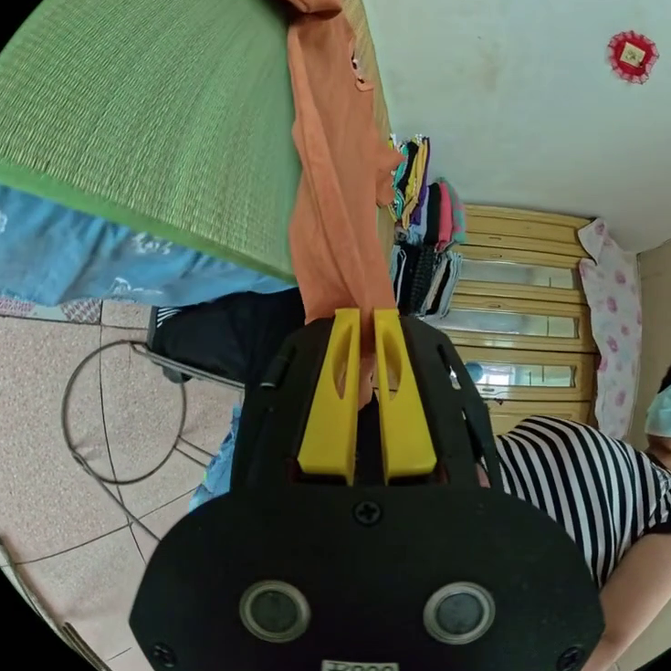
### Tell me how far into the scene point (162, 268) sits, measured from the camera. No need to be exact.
Looks like 0.3 m.

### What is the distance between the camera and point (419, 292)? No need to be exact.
Roughly 1.3 m from the viewpoint.

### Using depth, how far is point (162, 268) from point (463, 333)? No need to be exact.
They're about 1.7 m apart.

